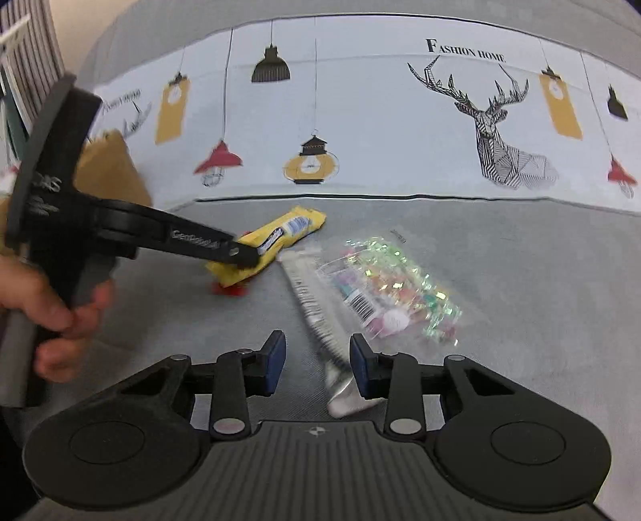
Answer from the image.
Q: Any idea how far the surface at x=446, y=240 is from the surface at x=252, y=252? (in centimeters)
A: 17.1 centimeters or so.
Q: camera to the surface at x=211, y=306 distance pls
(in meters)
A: It's 0.243 meters away.
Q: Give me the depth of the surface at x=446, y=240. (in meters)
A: The camera is 0.256 meters from the surface at x=446, y=240.
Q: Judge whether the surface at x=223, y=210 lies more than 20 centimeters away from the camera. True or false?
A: True
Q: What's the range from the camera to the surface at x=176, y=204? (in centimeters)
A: Roughly 36.5 centimeters from the viewpoint.
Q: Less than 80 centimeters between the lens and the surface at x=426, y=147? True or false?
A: True
